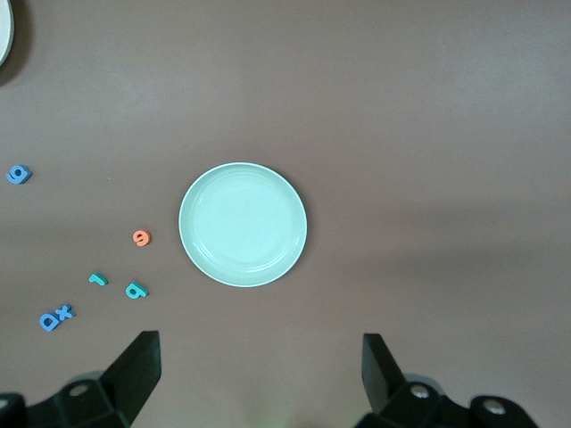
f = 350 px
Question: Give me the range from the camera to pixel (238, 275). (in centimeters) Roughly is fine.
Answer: 56 cm.

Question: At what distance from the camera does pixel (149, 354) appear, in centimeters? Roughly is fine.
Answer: 14 cm from the camera.

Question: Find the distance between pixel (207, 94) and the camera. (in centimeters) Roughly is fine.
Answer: 52 cm or so.

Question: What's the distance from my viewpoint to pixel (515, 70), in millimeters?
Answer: It's about 495 mm away.

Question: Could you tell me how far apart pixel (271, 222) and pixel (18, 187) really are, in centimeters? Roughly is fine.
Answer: About 42 cm, straight-line.

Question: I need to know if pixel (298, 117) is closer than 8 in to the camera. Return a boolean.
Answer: false

